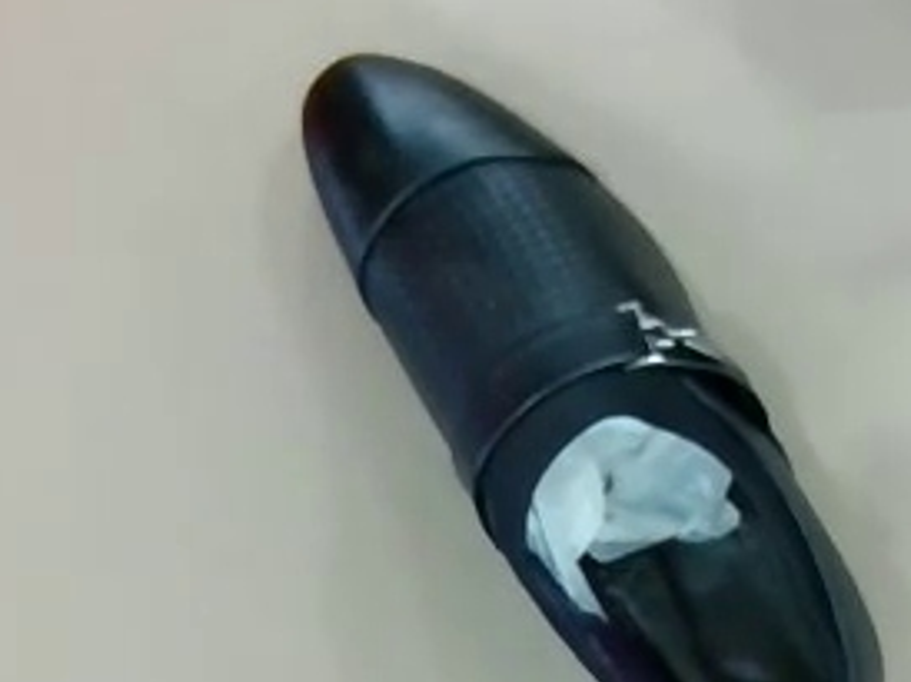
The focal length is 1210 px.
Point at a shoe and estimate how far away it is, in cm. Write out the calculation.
Location: (536, 317)
Endpoints: (464, 481), (714, 348)
Size in the image = sqrt((714 - 464)^2 + (481 - 348)^2) = 283 px
Real size ≈ 7.6 cm
Distance from the camera = focal length * real size / size in the image = 1210 * 7.6 / 283 = 32.5 cm
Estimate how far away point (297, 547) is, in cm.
42.1
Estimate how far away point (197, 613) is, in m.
0.43
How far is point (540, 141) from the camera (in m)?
0.38
